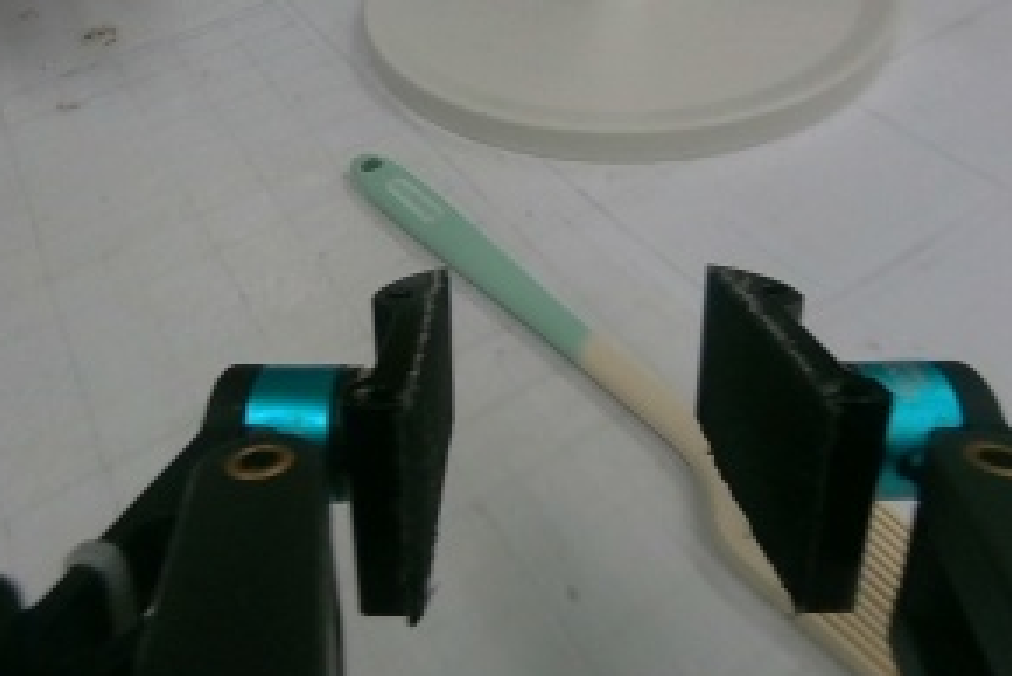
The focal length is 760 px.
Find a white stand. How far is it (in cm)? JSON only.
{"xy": [611, 29], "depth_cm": 27.4}
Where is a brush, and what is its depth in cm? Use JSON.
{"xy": [849, 632], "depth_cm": 14.0}
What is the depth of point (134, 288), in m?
0.224
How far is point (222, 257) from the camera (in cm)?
23.0
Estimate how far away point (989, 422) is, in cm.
7.5
